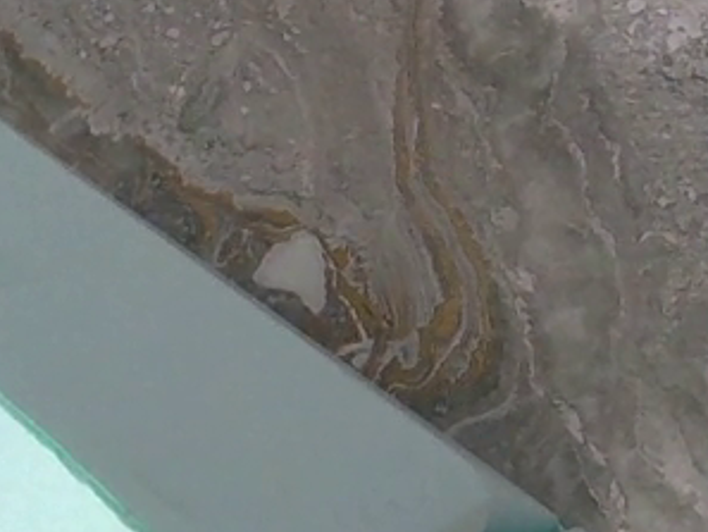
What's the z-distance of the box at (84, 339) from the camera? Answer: Close to 11.2 cm.
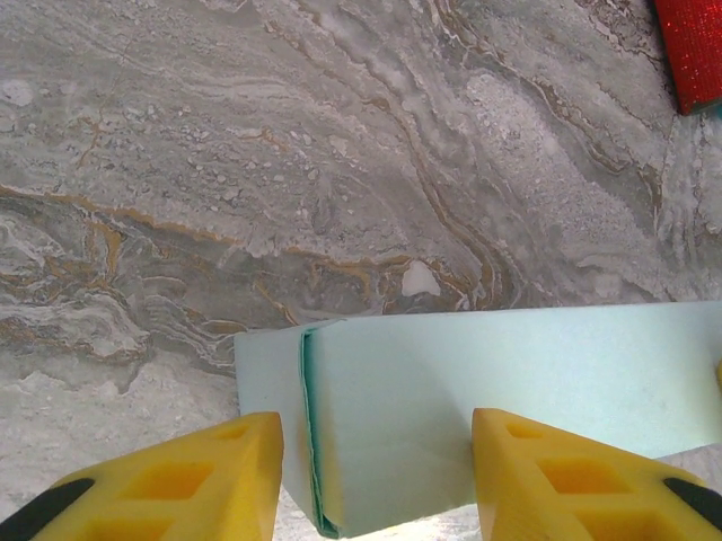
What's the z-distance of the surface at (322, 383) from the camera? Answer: Close to 8.9 cm.
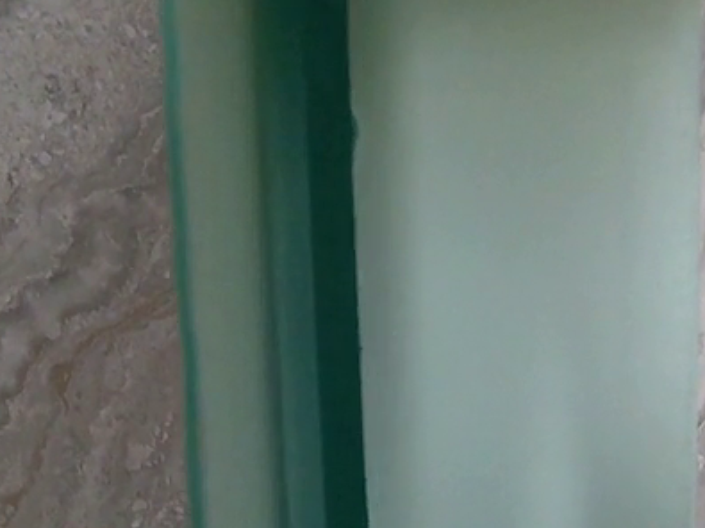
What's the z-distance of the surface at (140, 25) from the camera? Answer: Close to 20.8 cm.
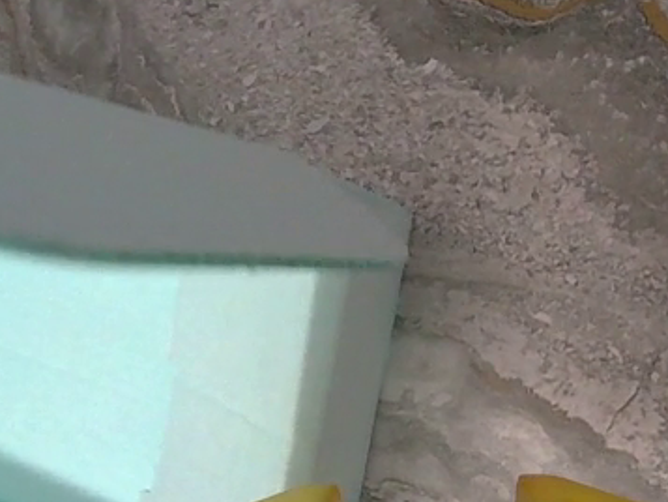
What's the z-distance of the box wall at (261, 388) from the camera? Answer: Close to 13.5 cm.
